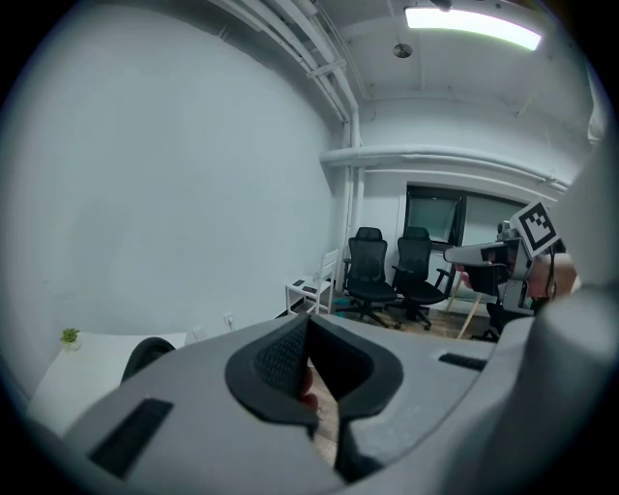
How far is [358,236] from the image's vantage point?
6.579ft

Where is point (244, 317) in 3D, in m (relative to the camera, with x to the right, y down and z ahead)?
(-0.586, 0.653, 1.183)

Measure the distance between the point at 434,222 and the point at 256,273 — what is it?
9.092 ft

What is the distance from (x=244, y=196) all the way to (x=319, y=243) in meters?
1.400

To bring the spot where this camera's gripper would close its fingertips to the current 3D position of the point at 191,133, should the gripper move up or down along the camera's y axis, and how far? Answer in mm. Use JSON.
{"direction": "up", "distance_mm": 752}

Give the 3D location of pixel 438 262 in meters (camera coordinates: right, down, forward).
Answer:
(2.173, 0.276, 1.953)

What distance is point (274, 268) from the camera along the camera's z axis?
1458 mm

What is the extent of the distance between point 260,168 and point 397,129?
2.103m

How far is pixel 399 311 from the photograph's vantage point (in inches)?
69.93

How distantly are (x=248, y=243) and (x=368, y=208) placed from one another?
188.1 cm

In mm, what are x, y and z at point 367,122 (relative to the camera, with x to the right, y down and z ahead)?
(922, -1962, 1797)

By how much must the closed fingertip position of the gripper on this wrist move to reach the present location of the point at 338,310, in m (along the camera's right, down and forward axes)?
(0.383, 0.785, 1.656)

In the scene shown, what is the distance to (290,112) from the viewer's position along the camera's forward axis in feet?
4.216

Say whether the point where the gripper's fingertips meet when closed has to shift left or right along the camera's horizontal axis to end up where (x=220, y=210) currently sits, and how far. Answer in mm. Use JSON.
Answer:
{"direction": "left", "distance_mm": 626}

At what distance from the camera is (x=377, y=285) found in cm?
161.5

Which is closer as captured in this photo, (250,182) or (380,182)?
(250,182)

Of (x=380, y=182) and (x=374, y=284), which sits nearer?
(x=374, y=284)

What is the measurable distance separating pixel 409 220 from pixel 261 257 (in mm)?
2409

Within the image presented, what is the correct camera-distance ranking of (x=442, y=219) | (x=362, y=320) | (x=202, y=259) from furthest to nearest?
1. (x=442, y=219)
2. (x=362, y=320)
3. (x=202, y=259)

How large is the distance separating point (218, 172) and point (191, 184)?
20.7 cm

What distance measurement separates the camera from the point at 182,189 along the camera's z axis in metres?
0.672

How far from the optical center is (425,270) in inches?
66.91

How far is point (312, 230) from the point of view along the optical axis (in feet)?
6.594

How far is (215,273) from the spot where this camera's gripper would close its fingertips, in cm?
107.5

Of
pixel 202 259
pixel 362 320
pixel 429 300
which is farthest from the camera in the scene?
pixel 362 320

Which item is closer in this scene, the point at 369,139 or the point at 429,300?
the point at 429,300

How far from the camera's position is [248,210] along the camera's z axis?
1.108 m
